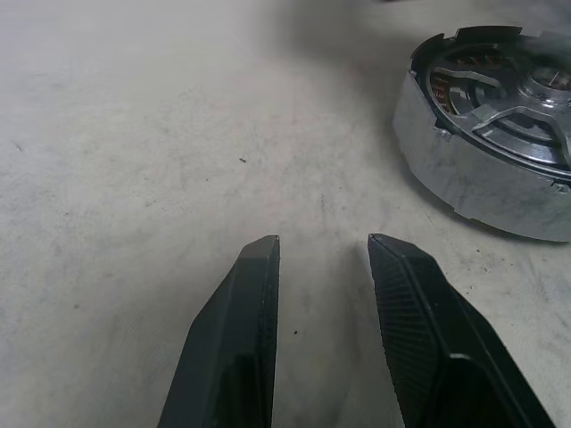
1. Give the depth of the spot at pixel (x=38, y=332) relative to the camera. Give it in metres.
0.084
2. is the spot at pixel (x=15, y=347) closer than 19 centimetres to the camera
Yes.
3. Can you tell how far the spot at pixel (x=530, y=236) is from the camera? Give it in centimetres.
9.2
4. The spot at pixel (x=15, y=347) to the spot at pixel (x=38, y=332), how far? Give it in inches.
0.2
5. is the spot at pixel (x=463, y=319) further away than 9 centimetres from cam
No.
